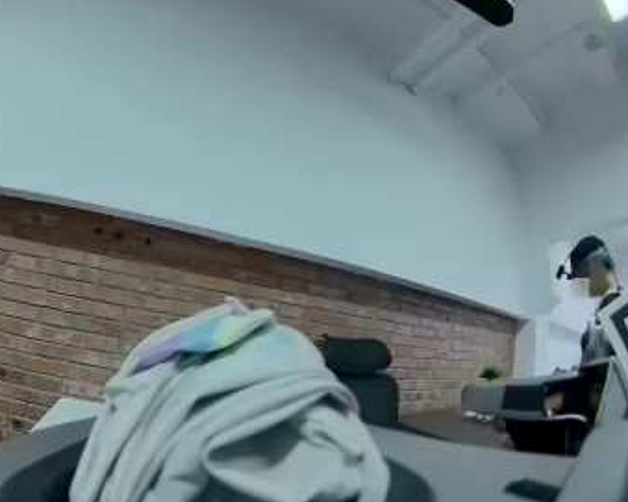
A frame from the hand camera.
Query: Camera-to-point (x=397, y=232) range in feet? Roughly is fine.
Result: 5 ft
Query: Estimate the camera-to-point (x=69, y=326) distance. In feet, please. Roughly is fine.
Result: 2 ft
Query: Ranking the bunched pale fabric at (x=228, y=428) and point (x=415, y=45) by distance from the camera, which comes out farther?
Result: point (x=415, y=45)
